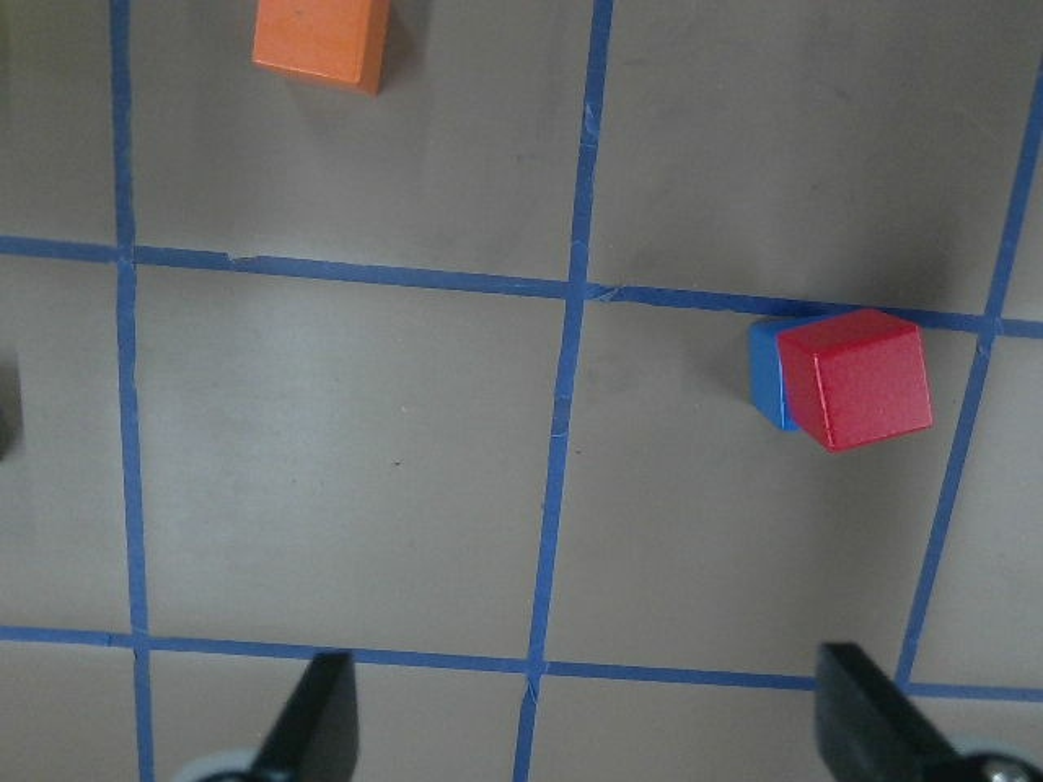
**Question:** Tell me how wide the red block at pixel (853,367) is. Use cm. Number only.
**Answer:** 6.2

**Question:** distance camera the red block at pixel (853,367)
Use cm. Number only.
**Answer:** 33.6

